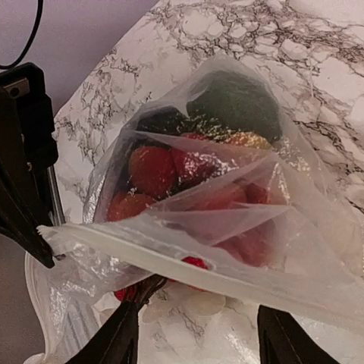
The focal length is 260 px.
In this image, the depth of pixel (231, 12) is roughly 0.32 m.
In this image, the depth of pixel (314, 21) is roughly 0.23 m.
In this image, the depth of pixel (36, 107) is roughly 0.14 m.
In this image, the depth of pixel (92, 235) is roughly 0.08 m.
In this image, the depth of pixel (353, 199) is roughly 0.16 m.
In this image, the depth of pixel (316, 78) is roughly 0.21 m.
